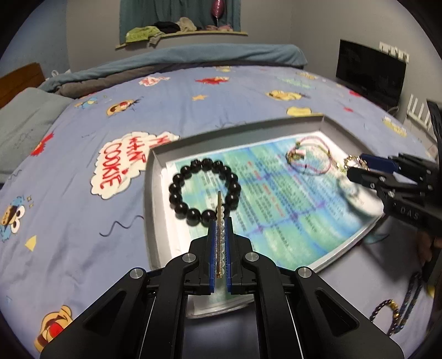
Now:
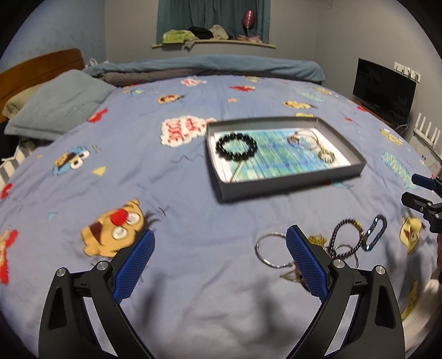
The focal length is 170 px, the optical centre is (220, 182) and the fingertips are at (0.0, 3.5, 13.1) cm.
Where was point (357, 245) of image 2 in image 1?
[388, 332]
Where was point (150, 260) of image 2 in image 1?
out of view
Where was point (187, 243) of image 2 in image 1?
out of view
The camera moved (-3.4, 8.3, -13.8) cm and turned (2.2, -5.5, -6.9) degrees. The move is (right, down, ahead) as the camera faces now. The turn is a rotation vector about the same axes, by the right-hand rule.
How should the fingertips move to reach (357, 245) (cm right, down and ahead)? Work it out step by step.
In image 1: (388, 332)
Lens distortion: too large to triangulate
Depth by eye ≈ 16.1 cm
Right of the camera ≈ 18.1 cm
Down from the camera ≈ 8.3 cm
Offset = (right, down, depth) − fingertips = (18.1, 8.3, 16.1) − (0.0, 3.5, 13.1) = (18.1, 4.8, 3.0) cm
Between the fingers? no
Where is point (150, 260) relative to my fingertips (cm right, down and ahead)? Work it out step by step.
In image 1: out of view, so can't triangulate
Depth by eye ≈ 15.6 cm
Right of the camera ≈ -7.5 cm
Down from the camera ≈ 8.3 cm
Offset = (right, down, depth) − fingertips = (-7.5, 8.3, 15.6) − (0.0, 3.5, 13.1) = (-7.5, 4.8, 2.5) cm
Between the fingers? no
